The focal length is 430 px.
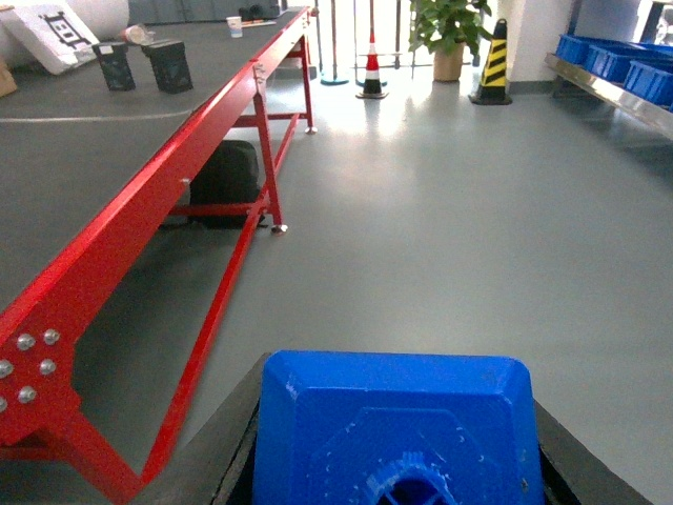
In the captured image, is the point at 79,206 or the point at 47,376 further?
the point at 79,206

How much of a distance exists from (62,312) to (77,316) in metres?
0.030

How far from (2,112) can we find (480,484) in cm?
156.3

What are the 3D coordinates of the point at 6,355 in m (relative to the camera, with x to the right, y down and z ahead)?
(-0.386, 0.103, 0.479)

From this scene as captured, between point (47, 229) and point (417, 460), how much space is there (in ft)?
2.583

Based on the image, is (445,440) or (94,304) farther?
(94,304)

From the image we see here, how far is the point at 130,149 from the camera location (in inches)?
36.41

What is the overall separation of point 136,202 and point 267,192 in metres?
1.415

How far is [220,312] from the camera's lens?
1.470 m

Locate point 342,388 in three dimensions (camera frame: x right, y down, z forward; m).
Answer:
(-0.001, 0.018, 0.063)

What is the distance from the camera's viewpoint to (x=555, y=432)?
0.074 metres

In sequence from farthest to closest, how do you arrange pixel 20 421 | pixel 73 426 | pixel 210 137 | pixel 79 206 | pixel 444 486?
pixel 210 137 → pixel 79 206 → pixel 73 426 → pixel 20 421 → pixel 444 486

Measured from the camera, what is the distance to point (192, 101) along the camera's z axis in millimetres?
1186

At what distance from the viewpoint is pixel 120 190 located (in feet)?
2.517

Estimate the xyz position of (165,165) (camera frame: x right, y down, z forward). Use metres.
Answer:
(-0.375, -0.204, 0.873)

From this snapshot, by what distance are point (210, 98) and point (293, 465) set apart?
4.327ft

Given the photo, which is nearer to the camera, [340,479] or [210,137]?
[340,479]

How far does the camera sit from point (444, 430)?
6.2 cm

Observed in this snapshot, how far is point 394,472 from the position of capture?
0.199 feet

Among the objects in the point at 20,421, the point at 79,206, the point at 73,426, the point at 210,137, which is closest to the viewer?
the point at 20,421

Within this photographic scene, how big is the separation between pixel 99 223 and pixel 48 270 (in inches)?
5.01

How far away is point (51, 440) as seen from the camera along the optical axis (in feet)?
1.851

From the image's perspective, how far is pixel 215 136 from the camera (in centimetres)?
116.8
